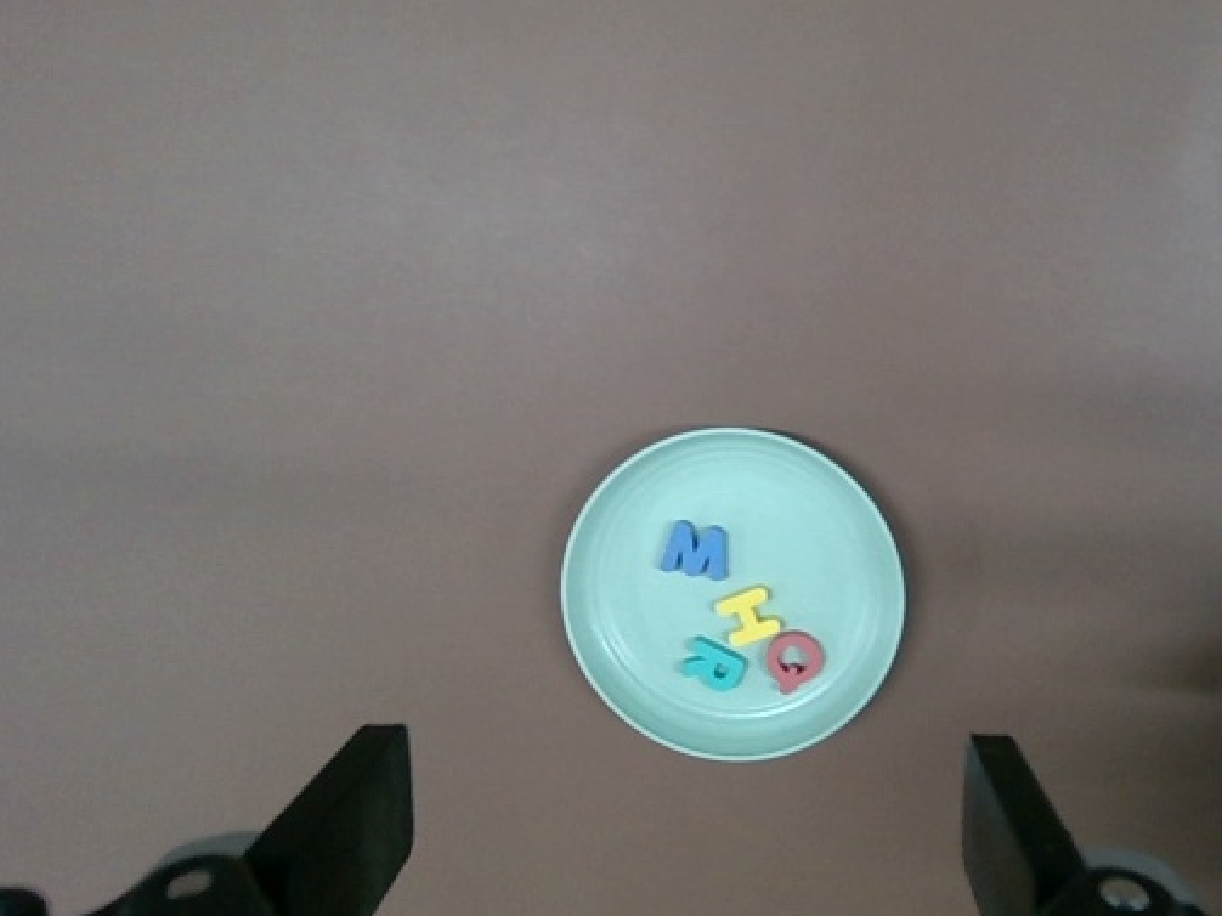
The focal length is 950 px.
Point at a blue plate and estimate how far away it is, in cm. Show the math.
Location: (807, 538)
Edge pixels: (562, 594), (902, 594)
Span in the image = 902 - 562 = 340 px
Physical span ≈ 19.8 cm
Depth = focal length × physical span / span in the image = 950 × 19.8 / 340 = 55.3 cm
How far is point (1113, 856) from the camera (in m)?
0.575
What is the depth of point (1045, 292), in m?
0.535
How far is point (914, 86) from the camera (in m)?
0.525
